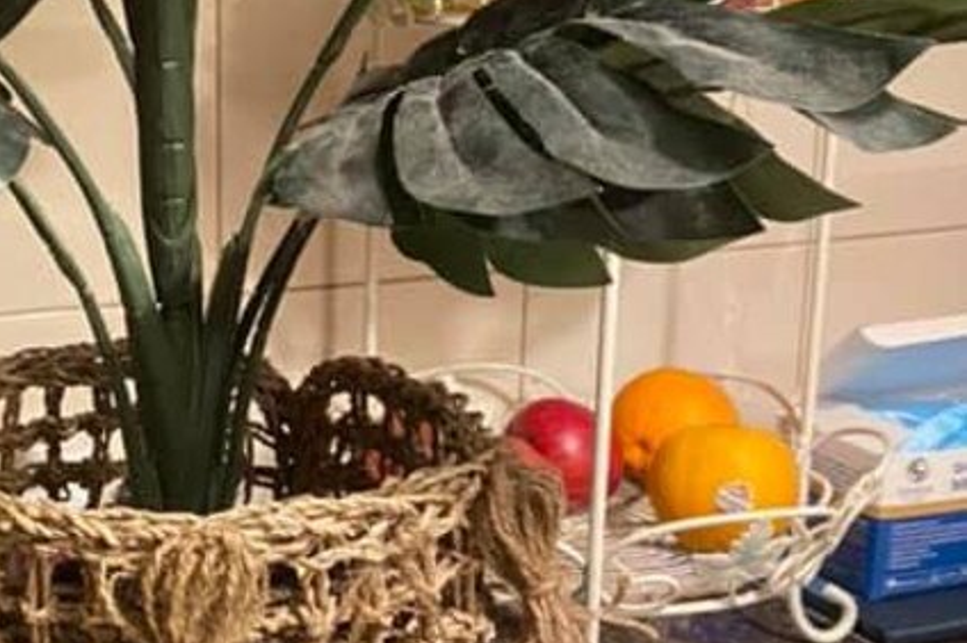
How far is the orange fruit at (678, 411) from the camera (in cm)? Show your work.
Edges: (613, 454), (723, 384)
True size ≈ 8.1 cm
Size in the image = √((723 - 613)² + (454 - 384)²) = 130 px
Focal length ≈ 2050 px
Depth = focal length × true size / size in the image = 2050 × 8.1 / 130 = 127.7 cm
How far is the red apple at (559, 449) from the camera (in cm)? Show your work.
Edges: (531, 400), (611, 495)
True size ≈ 7.3 cm
Size in the image = √((611 - 531)² + (495 - 400)²) = 124 px
Depth = focal length × true size / size in the image = 2050 × 7.3 / 124 = 120.7 cm
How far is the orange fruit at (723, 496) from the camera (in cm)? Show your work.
Edges: (645, 487), (802, 487)
True size ≈ 9.1 cm
Size in the image = 802 - 645 = 157 px
Depth = focal length × true size / size in the image = 2050 × 9.1 / 157 = 118.8 cm
